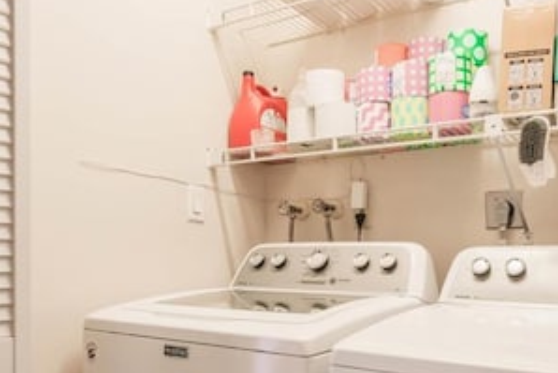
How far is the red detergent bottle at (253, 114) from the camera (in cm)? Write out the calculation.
Endpoints: (249, 70), (249, 147)
True size ≈ 29.1 cm
Size in the image = 147 − 70 = 77 px
Focal length ≈ 530 px
Distance from the camera = focal length × true size / size in the image = 530 × 29.1 / 77 = 200.3 cm
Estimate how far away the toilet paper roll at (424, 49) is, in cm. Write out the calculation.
Endpoints: (408, 46), (445, 46)
True size ≈ 12.8 cm
Size in the image = 445 − 408 = 37 px
Distance from the camera = focal length × true size / size in the image = 530 × 12.8 / 37 = 183.4 cm
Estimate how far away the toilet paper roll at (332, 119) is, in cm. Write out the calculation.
Endpoints: (313, 119), (356, 119)
True size ≈ 14.9 cm
Size in the image = 356 − 313 = 43 px
Distance from the camera = focal length × true size / size in the image = 530 × 14.9 / 43 = 183.7 cm
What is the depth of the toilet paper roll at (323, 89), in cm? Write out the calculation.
Endpoints: (302, 87), (345, 87)
True size ≈ 15.3 cm
Size in the image = 345 − 302 = 43 px
Distance from the camera = focal length × true size / size in the image = 530 × 15.3 / 43 = 188.6 cm
